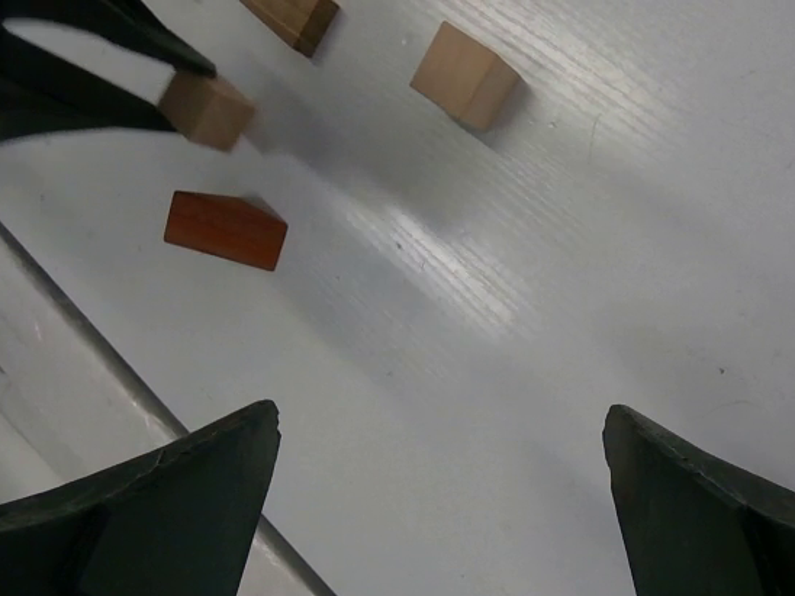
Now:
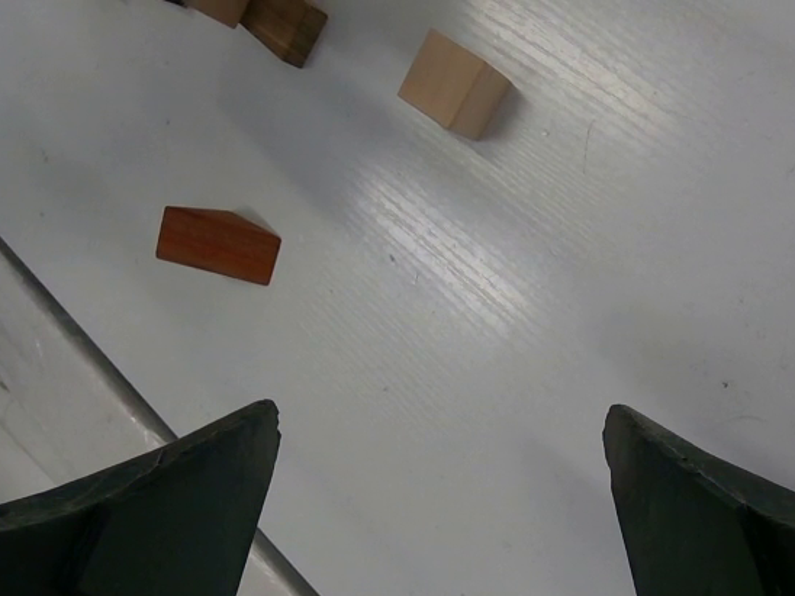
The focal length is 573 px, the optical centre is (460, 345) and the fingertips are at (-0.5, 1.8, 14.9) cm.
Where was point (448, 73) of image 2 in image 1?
[460, 64]
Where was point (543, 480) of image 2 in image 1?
[543, 464]
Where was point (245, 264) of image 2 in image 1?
[252, 250]
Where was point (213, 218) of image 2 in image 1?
[222, 203]
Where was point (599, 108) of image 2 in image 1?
[605, 102]
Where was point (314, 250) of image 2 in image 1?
[320, 236]
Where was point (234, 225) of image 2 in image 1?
[241, 211]
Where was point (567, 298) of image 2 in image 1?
[571, 286]
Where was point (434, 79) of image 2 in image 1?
[447, 69]
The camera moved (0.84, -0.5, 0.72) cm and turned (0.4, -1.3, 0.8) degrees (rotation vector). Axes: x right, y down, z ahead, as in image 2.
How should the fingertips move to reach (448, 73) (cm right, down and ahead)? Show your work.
Same point in image 1: (460, 64)
Lens distortion: small
Corrected for the turn = (460, 64) rotated by (-0.4, 1.3, -0.8) degrees = (469, 69)
Disparity in x = 469 − 448 = 21 px
Pixels from centre = 469 − 460 = 9 px
Depth = (focal length × move right − pixels from centre × move ahead) ÷ disparity = (573 × 0.84 − 9 × 0.72) ÷ 21 = (481.32 − 6.48) ÷ 21 = 474.84 ÷ 21 = 22.6 cm
Right of the camera = (x − centre x) × depth ÷ focal length = (448 − 460) × 22.6 ÷ 573 = -0.5 cm
Down from the camera = (y − centre y) × depth ÷ focal length = (73 − 345) × 22.6 ÷ 573 = -10.7 cm
From the fingertips = (right, down, depth) − fingertips = (-0.5, -10.7, 22.6) − (-0.5, 1.8, 14.9) = (0.0, -12.5, 7.7) cm
Between the fingers? no
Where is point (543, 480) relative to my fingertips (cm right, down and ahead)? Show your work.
Same point in image 1: (543, 464)
Lens distortion: small
Corrected for the turn = (543, 464) rotated by (-0.4, 1.3, -0.8) degrees = (558, 467)
Disparity in x = 558 − 543 = 15 px
Pixels from centre = 558 − 460 = 98 px
Depth = (focal length × move right − pixels from centre × move ahead) ÷ disparity = (573 × 0.84 − 98 × 0.72) ÷ 15 = (481.32 − 70.56) ÷ 15 = 410.76 ÷ 15 = 27.4 cm
Right of the camera = (x − centre x) × depth ÷ focal length = (543 − 460) × 27.4 ÷ 573 = 4.0 cm
Down from the camera = (y − centre y) × depth ÷ focal length = (480 − 345) × 27.4 ÷ 573 = 6.5 cm
From the fingertips = (right, down, depth) − fingertips = (4.0, 6.5, 27.4) − (-0.5, 1.8, 14.9) = (4.5, 4.7, 12.5) cm
Between the fingers? no
